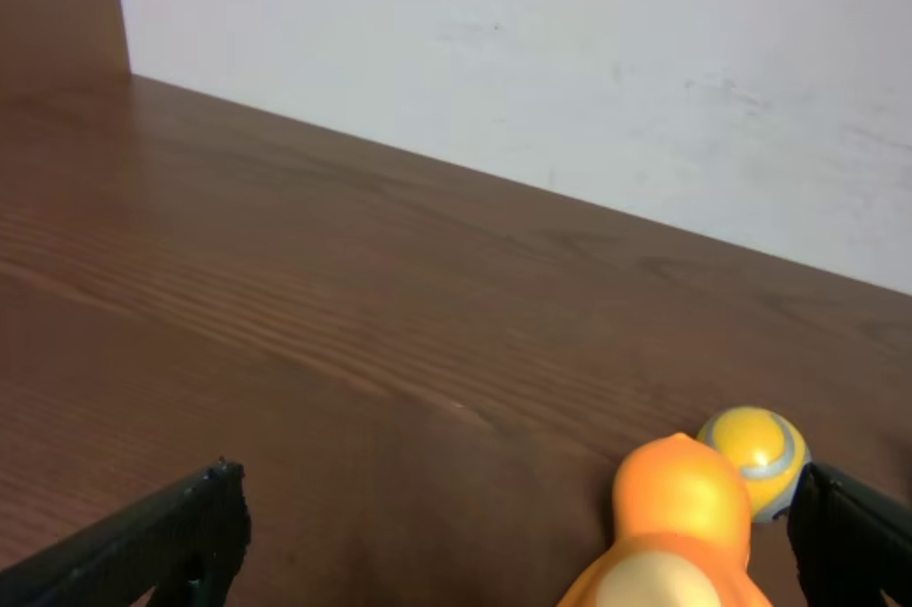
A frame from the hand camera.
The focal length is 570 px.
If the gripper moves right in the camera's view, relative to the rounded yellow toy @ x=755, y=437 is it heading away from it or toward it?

Toward it

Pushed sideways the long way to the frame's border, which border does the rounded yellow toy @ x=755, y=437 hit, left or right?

Left

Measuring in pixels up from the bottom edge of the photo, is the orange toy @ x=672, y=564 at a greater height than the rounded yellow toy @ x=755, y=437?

No

